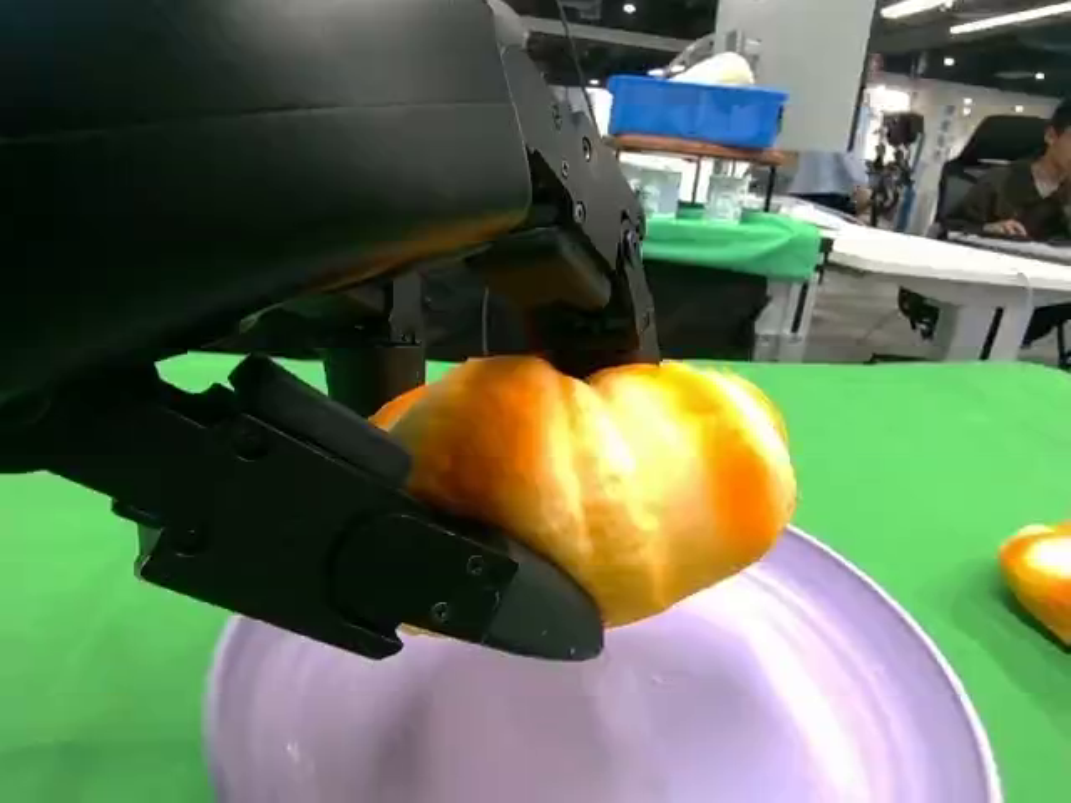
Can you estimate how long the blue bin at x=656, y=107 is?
9.2 inches

